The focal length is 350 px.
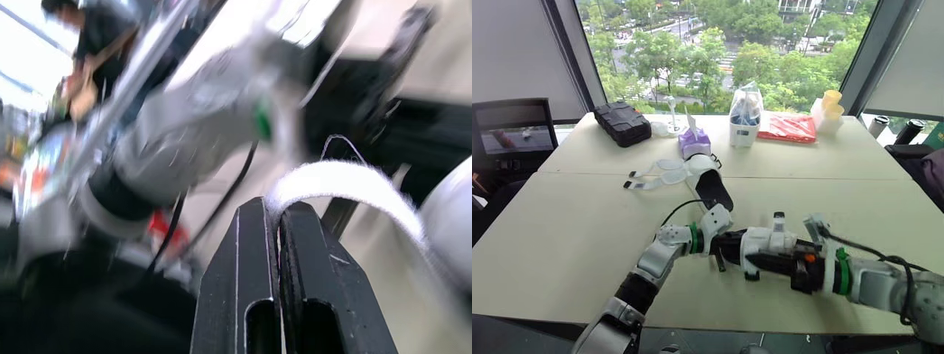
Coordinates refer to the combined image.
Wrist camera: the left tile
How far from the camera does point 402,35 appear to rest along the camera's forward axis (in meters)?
0.140

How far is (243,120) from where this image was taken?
185 mm

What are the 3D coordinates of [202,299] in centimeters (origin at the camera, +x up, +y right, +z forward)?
(-2.2, -0.6, 6.3)

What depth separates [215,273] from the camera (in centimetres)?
6.8

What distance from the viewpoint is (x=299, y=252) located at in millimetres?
68

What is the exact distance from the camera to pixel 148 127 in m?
0.205

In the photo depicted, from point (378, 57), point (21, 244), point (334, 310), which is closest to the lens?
point (334, 310)

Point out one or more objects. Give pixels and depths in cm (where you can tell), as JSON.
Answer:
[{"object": "person", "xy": [81, 25]}, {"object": "white strap", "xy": [348, 182], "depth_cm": 7.9}]

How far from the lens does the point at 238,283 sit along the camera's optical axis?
64 mm

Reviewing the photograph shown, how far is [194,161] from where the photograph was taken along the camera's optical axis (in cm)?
21.0

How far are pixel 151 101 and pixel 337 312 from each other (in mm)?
183

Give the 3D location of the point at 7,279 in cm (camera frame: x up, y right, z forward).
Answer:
(-7.1, -15.8, 24.4)

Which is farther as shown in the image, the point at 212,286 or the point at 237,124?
the point at 237,124

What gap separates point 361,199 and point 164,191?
0.165 metres

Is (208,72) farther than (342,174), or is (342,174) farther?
(208,72)

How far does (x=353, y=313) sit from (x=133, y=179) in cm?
18.5

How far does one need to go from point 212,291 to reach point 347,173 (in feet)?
0.133

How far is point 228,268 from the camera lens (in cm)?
6.8
